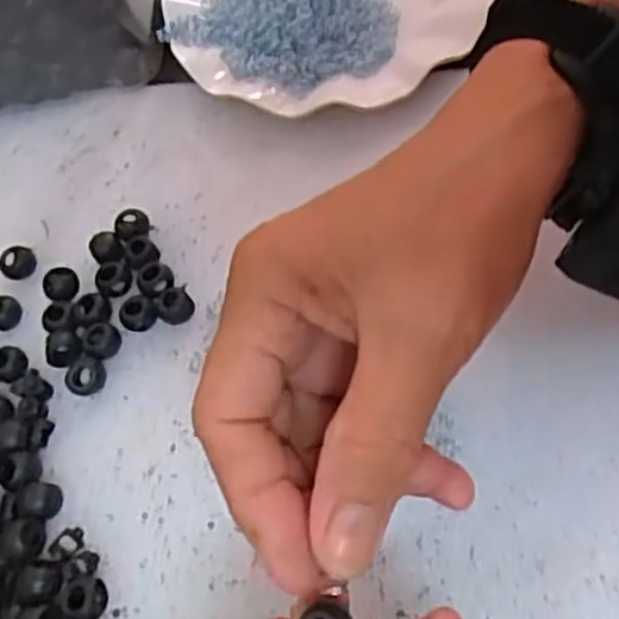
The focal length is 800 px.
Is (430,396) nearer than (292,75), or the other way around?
(430,396)

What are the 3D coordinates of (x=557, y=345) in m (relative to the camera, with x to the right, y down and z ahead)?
(0.094, 0.014, 0.300)

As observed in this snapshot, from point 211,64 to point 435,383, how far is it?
0.266m

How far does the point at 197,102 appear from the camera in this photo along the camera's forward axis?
417 millimetres

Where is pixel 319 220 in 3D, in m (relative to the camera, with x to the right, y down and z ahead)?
(0.003, -0.023, 0.207)

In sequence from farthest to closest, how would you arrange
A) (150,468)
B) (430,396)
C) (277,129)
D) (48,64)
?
(48,64) → (277,129) → (150,468) → (430,396)

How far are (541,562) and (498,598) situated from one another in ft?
0.061

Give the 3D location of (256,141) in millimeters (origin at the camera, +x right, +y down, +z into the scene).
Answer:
(-26, -84, 392)

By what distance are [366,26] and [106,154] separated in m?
0.149

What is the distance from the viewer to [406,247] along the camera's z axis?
0.649ft

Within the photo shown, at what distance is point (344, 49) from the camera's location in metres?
0.399

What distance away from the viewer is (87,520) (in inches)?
12.92

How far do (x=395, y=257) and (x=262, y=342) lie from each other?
0.131 ft

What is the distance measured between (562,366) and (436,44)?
179mm

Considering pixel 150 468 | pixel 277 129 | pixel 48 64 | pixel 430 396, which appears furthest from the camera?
pixel 48 64

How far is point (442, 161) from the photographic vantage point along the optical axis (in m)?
0.205

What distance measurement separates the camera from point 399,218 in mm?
201

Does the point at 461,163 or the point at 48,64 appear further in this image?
the point at 48,64

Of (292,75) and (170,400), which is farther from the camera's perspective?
(292,75)

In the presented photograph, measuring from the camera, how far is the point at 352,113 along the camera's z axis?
36.9 centimetres

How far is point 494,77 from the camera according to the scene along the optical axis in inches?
8.89

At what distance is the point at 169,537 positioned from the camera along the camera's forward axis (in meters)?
0.318

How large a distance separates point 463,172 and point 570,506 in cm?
14.1
